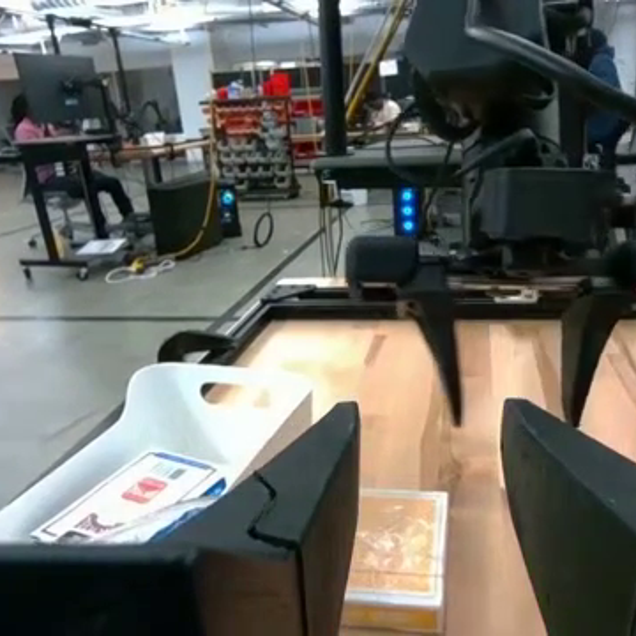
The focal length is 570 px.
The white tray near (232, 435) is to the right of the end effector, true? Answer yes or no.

No

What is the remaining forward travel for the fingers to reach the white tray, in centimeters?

27.6 cm

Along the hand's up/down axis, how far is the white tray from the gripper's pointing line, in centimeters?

Down by 16.9 cm

